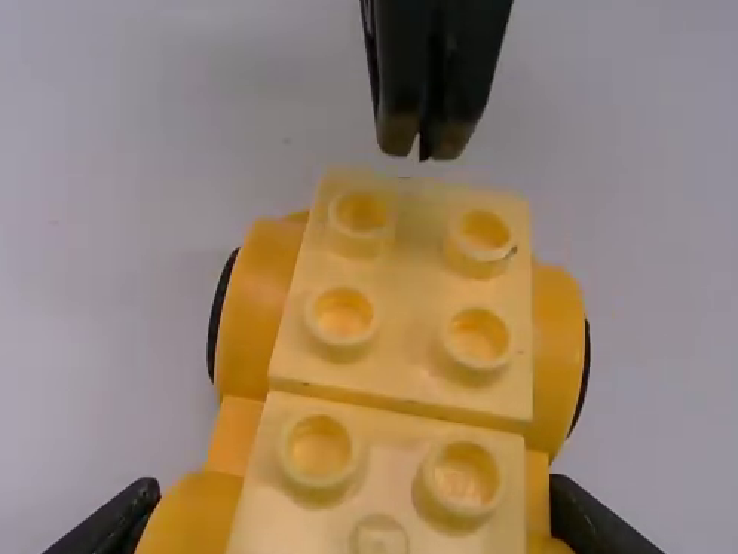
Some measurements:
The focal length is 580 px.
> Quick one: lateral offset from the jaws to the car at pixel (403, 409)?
For the car at pixel (403, 409): 0.007 m to the right.
